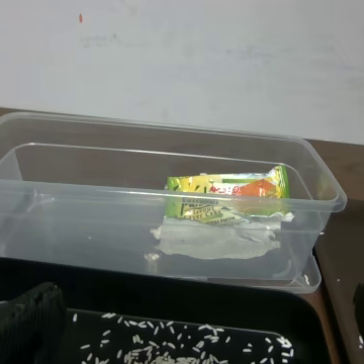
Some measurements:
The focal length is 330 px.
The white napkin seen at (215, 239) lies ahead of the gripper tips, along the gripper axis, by 15.4 centimetres.
